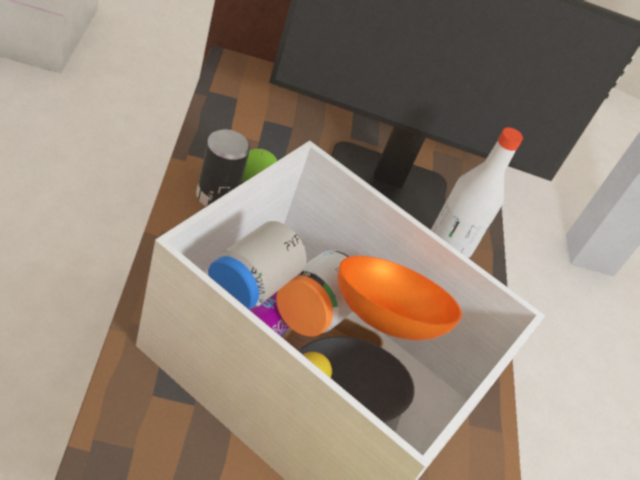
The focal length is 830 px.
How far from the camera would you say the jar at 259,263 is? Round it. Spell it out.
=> thirty-nine inches
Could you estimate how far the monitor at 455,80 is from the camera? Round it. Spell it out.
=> fifty-one inches
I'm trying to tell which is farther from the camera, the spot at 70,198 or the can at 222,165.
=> the spot at 70,198
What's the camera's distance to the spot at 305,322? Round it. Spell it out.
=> forty-two inches
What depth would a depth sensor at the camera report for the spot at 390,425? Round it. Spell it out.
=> forty-three inches
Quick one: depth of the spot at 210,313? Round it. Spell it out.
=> thirty-eight inches
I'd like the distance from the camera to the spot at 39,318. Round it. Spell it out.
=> seventy-six inches
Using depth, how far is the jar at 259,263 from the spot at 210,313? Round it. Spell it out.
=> three inches
